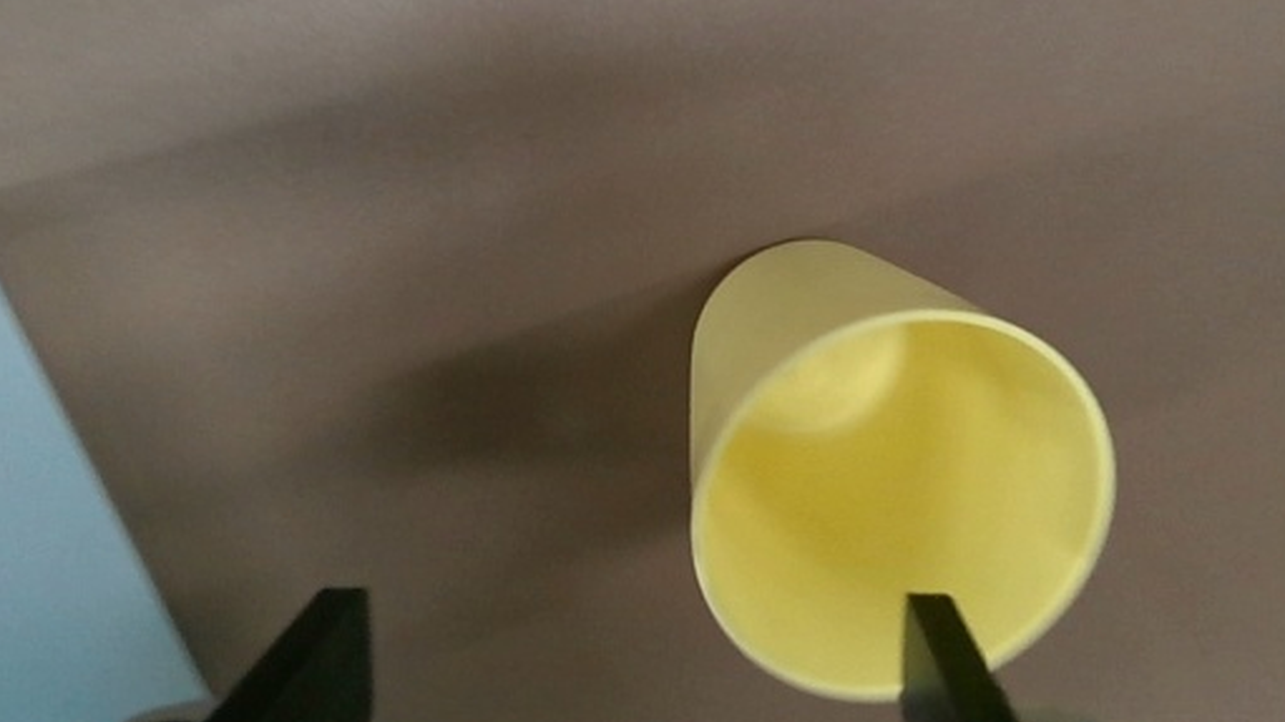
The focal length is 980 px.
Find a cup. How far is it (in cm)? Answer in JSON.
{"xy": [891, 444], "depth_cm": 24.3}
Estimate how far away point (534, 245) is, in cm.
23.3
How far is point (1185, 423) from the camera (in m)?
0.273
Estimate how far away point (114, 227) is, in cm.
21.8
